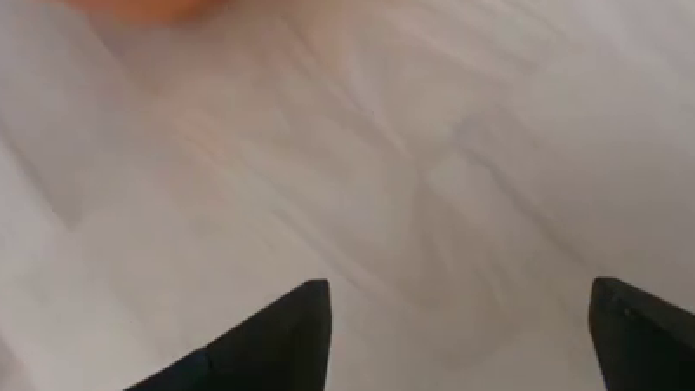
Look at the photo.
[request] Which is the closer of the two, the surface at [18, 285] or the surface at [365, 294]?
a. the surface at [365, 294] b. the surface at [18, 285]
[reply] a.
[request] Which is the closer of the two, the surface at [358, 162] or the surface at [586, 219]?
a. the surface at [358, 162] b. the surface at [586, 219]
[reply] b.
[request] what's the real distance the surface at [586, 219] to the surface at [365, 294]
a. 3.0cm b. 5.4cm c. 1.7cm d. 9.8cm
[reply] b.
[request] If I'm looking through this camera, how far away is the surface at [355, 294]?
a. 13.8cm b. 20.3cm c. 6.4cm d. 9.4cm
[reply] a.
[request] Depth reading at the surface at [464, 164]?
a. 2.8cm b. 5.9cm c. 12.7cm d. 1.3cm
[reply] c.
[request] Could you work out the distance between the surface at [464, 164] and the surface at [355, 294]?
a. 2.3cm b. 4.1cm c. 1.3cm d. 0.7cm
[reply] b.
